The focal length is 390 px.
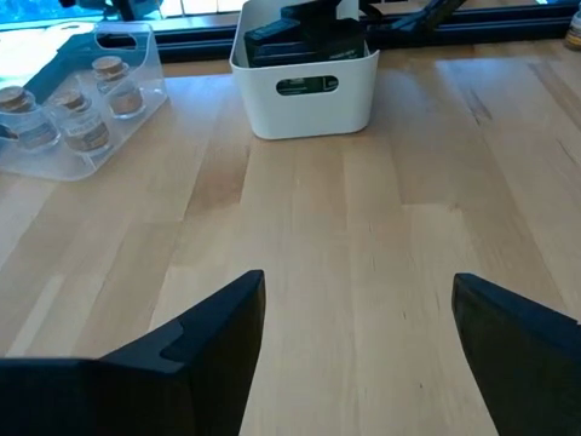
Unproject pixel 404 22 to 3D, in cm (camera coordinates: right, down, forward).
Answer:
(15.3, -26.2, 51.6)

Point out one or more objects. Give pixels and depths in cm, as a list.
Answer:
- dish (304, 73): 35.0 cm
- jar tray (56, 109): 38.3 cm

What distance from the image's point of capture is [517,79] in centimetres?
44.3

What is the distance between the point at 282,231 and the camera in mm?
321

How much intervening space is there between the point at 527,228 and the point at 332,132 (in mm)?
201

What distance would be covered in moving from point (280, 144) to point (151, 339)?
13.80 inches

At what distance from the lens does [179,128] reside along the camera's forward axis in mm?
446

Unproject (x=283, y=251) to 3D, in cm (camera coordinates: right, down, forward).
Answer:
(-0.5, 2.6, 30.6)

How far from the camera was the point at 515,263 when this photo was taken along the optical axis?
0.272m

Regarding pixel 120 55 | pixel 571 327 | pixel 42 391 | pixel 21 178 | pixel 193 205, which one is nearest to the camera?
pixel 42 391

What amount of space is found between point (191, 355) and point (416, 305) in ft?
0.736

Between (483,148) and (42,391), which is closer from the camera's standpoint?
(42,391)

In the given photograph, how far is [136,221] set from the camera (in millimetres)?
350

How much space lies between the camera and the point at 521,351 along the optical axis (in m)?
0.072

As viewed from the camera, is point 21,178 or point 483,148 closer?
point 483,148

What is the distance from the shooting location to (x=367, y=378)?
0.756 feet

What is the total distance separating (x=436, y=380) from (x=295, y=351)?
86mm

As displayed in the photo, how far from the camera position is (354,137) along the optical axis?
1.309ft
